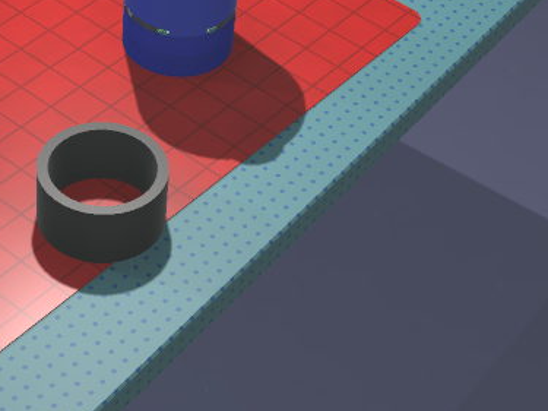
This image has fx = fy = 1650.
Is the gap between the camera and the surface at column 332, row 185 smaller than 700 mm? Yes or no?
no
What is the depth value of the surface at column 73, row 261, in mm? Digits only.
1130
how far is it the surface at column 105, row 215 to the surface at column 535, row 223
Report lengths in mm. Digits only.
1061
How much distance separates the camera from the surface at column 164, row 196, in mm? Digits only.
1131
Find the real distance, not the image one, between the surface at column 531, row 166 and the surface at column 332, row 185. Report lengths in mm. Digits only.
970
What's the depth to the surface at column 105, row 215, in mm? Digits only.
1099
